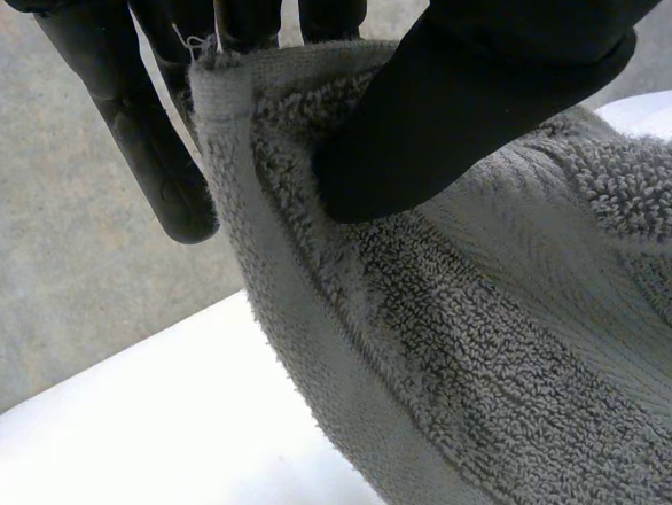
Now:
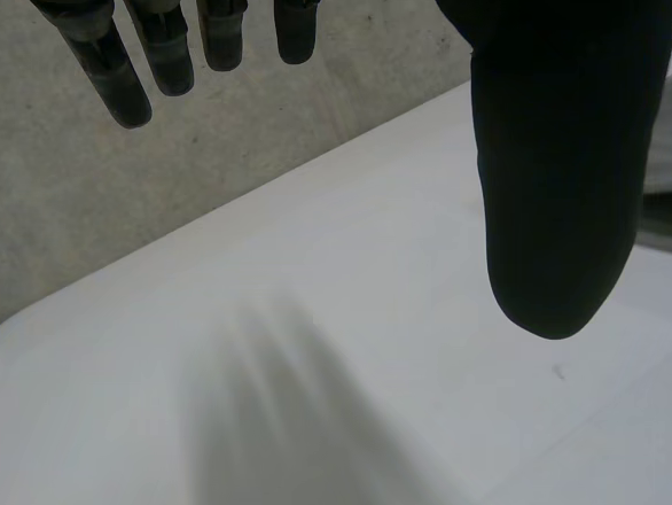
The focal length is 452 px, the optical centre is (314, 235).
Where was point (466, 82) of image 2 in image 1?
hidden
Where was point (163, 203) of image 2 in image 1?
[163, 298]
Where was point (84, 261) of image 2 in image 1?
[81, 355]
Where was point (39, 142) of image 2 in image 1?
[48, 241]
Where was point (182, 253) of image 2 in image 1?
[179, 350]
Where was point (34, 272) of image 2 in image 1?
[31, 367]
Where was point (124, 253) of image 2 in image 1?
[121, 347]
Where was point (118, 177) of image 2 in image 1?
[121, 273]
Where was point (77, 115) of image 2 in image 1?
[86, 215]
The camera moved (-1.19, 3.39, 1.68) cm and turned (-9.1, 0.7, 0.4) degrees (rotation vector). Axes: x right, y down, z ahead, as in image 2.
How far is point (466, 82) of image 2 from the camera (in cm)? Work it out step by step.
In image 1: hidden, so can't triangulate
Depth by eye ≈ 74.6 cm
